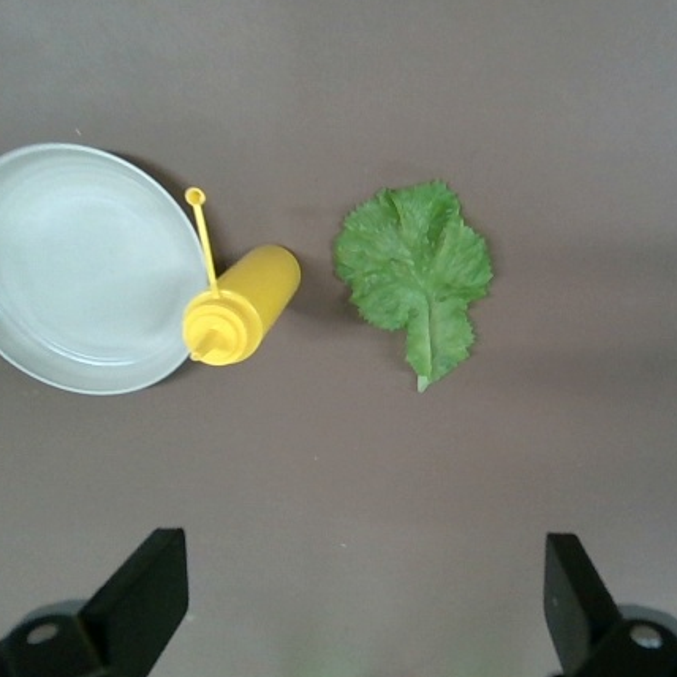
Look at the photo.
**need to line up on the yellow squeeze bottle, how much each way
(Unit: cm) A rough figure will do.**
9 cm to the left; 5 cm up

**need to line up on the beige plate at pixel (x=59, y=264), how much each way
(Unit: cm) A rough figure will do.**
27 cm to the left; 7 cm up

**need to line up on the green lettuce leaf, how much each way
(Unit: cm) A rough figure will do.**
2 cm to the right; 7 cm up

**How far forward of the tool tip is the beige plate, along the tool axis? (Unit: cm) A rough figure will do.**
33 cm

**how far do the fingers have to go forward to get to the green lettuce leaf
(Unit: cm) A rough figure will do.**
32 cm

